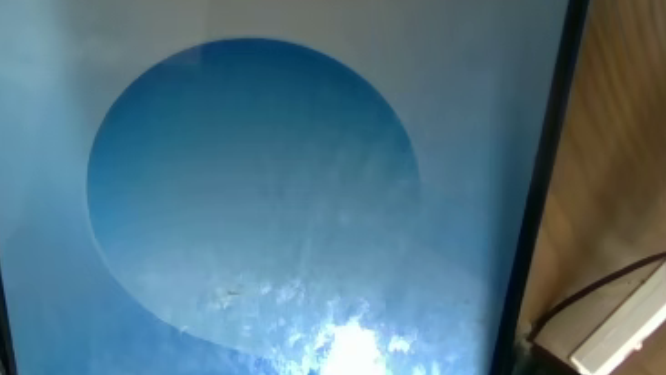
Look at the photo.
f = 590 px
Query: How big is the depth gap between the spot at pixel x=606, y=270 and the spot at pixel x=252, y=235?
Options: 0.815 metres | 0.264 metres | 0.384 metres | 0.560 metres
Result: 0.384 metres
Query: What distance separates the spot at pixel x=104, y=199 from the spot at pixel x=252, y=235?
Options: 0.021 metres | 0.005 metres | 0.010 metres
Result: 0.021 metres
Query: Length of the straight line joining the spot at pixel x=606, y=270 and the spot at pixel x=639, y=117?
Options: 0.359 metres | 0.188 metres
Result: 0.188 metres
